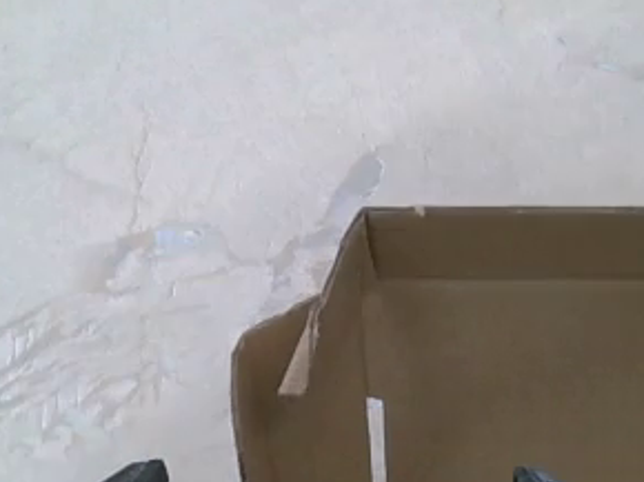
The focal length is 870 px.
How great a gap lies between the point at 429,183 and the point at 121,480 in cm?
23.8

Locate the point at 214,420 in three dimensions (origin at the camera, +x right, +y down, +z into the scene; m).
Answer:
(-0.039, 0.066, 0.313)

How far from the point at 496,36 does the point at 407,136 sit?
63 millimetres

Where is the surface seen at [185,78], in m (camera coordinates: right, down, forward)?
(-0.058, -0.069, 0.389)

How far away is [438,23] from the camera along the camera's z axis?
15.31 inches

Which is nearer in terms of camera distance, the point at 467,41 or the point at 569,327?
the point at 569,327

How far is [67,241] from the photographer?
1.169 feet

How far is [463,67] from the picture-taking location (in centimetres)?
37.6

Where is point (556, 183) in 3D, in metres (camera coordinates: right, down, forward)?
(0.094, -0.023, 0.345)

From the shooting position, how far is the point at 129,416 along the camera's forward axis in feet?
1.043

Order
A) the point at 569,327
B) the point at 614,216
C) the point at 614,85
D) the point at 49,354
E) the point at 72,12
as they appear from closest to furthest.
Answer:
the point at 614,216 < the point at 569,327 < the point at 49,354 < the point at 614,85 < the point at 72,12

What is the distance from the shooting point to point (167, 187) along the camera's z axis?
364 millimetres

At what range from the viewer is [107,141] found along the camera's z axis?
37.8 centimetres

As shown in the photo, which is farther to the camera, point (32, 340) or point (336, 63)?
point (336, 63)

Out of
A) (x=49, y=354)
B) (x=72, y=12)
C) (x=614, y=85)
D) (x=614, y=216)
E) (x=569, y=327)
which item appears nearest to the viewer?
(x=614, y=216)

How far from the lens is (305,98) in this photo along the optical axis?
1.236ft

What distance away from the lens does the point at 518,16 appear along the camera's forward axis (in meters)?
0.386

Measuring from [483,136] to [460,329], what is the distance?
0.175 metres

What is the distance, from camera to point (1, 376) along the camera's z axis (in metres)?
0.331

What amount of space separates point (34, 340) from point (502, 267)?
0.216 meters

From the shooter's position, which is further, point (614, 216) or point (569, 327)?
point (569, 327)

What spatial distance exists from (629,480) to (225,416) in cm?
14.7

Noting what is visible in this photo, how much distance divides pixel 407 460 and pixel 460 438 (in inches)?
0.70
